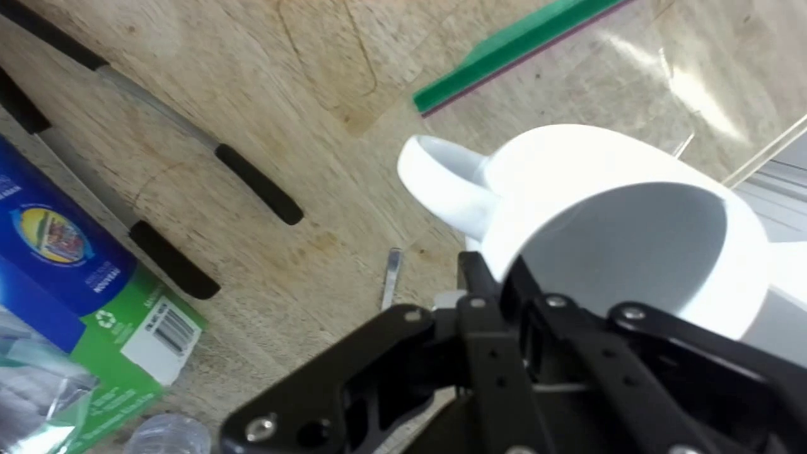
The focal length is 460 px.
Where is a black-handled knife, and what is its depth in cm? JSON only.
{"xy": [197, 284], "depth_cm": 32.9}
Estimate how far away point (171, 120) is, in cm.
29.9
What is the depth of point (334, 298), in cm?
36.4
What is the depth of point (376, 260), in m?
0.355
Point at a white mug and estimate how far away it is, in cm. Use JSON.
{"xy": [628, 231], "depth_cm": 21.5}
